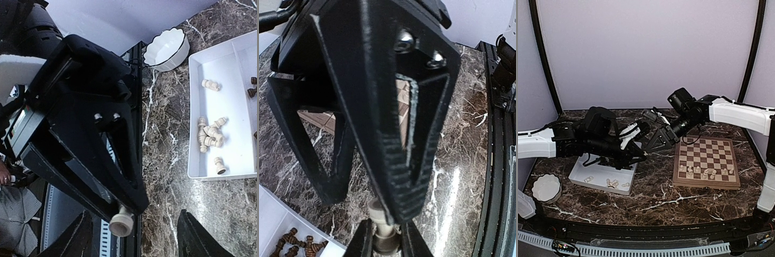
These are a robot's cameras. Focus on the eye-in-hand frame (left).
<question>In this image, is the white two-compartment tray located at column 235, row 80 less than 70 cm from the tips of the fingers? True or false?</question>
<answer>True.</answer>
